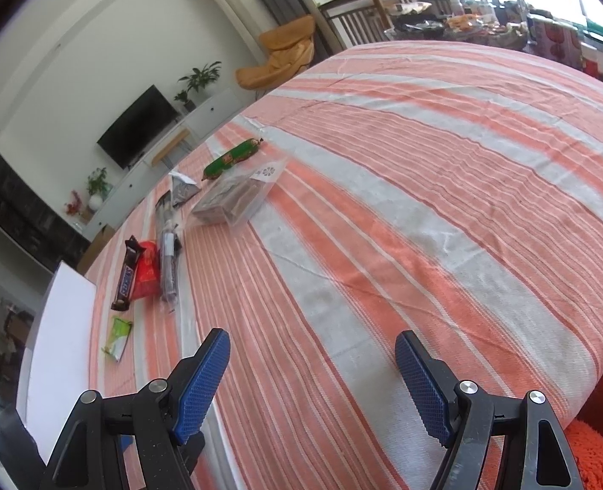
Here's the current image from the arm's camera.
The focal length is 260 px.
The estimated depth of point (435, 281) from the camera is 13cm.
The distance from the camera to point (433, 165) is 18cm.
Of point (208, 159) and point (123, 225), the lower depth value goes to point (208, 159).
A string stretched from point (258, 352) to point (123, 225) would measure 61cm.
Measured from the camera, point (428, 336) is 11cm away.
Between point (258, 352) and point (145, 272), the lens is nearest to point (258, 352).
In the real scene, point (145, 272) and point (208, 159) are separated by 28cm, point to point.
